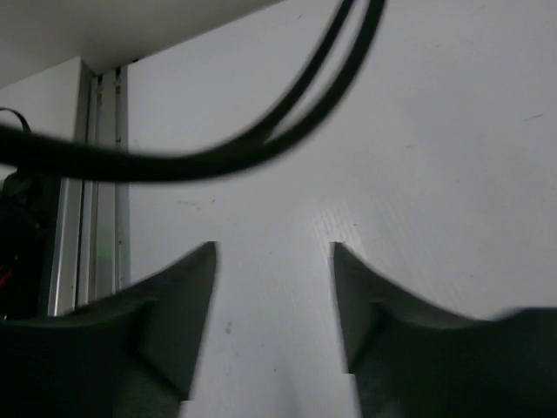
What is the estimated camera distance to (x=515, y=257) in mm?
232

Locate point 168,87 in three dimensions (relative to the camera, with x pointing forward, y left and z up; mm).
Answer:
(426, 148, 149)

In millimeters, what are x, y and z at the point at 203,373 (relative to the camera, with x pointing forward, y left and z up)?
(249, 61, -122)

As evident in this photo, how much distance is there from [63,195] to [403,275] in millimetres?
355

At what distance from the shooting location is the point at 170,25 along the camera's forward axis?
19.42 inches

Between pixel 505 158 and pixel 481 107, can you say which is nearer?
pixel 505 158

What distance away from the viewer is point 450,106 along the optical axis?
30.4cm

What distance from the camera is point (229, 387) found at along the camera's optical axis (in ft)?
0.787

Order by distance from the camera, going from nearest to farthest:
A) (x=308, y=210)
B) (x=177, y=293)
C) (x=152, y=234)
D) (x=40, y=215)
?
(x=177, y=293) → (x=308, y=210) → (x=152, y=234) → (x=40, y=215)

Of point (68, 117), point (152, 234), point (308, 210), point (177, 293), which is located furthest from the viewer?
point (68, 117)

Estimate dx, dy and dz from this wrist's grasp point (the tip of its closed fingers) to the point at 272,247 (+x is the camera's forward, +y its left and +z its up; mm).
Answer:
(134, 5, -15)

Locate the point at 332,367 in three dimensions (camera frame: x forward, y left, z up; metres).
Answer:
(0.229, -0.031, -0.109)

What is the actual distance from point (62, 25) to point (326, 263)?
1.602ft

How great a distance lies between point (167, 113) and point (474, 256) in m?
0.350

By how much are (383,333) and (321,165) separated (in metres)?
0.248

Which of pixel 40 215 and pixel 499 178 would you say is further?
pixel 40 215

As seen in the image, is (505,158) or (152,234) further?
(152,234)

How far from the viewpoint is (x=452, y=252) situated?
0.802 ft

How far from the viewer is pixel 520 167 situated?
0.261 meters

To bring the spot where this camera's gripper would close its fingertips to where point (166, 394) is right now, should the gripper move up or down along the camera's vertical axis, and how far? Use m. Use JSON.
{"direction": "down", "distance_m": 0.031}

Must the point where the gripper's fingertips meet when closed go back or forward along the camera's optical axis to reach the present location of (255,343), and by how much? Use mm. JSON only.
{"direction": "forward", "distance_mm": 101}

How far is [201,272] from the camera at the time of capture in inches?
4.77

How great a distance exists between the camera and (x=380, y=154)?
11.78 inches

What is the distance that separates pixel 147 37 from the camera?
0.498 meters

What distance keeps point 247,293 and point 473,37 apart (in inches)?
12.91

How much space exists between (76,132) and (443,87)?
0.425 meters

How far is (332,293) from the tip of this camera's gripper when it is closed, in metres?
0.120
